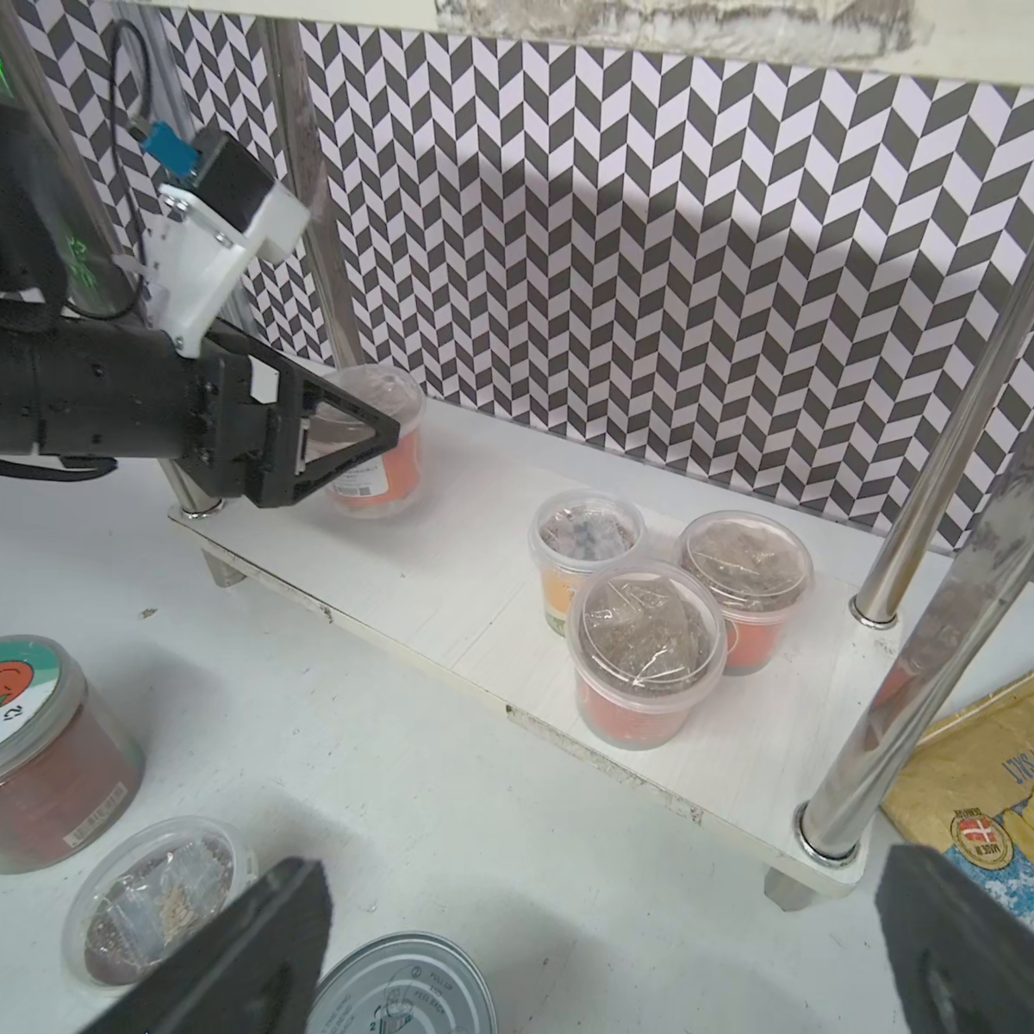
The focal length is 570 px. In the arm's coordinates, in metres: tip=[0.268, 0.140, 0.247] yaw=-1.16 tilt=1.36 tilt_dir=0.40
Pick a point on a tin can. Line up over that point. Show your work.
Tin can: at (407, 985)
Where the gripper would land: below the picture
Error right in the picture ≈ -0.053 m
Error up in the picture ≈ 0.026 m
Picture right, in the arm's axes = (cos(yaw), sin(yaw)) = (cos(-1.16), sin(-1.16)) = (0.399, -0.917)
Picture up, in the arm's axes = (-sin(yaw), cos(yaw)) = (0.917, 0.399)
Move = error right × picture right + error up × picture up = -0.053 × (0.399, -0.917) + 0.026 × (0.917, 0.399) = (0.003, 0.059) m
Target = tip + move = (0.268, 0.140) + (0.003, 0.059) = (0.271, 0.199) m
Length of the move = √(0.003² + 0.059²) = 0.059 m
Already lined up (within 0.02 m)? 0.059 ≥ 0.02, so no
